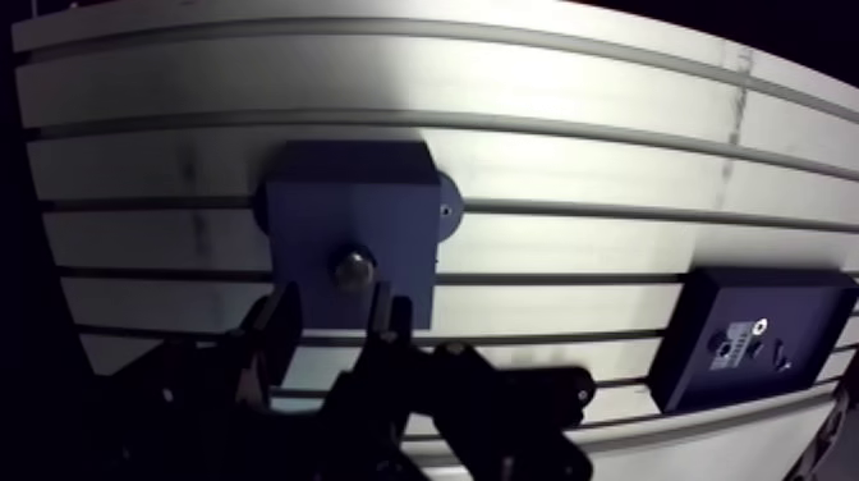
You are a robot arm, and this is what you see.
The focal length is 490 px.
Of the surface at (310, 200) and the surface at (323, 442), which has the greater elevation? The surface at (323, 442)
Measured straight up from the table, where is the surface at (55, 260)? 0.0 cm
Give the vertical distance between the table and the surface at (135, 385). 17.5 cm
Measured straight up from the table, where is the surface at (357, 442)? 20.0 cm
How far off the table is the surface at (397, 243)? 7.0 cm
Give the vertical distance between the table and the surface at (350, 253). 7.6 cm
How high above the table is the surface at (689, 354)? 3.0 cm
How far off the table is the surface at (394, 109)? 0.0 cm
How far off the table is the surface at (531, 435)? 19.6 cm
